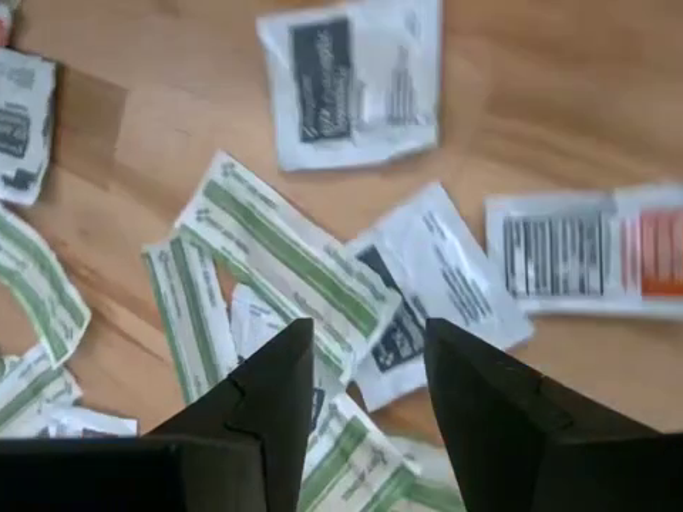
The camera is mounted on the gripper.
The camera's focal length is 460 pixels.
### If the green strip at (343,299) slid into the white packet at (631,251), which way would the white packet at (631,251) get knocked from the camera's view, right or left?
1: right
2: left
1: right

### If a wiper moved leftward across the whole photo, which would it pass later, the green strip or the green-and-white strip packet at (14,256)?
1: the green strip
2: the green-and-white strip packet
2: the green-and-white strip packet

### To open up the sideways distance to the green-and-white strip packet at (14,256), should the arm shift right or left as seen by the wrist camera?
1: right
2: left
1: right

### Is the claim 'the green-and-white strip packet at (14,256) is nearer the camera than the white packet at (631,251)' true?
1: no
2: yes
1: no

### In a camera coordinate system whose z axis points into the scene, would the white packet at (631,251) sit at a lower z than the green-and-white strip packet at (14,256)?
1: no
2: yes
2: yes

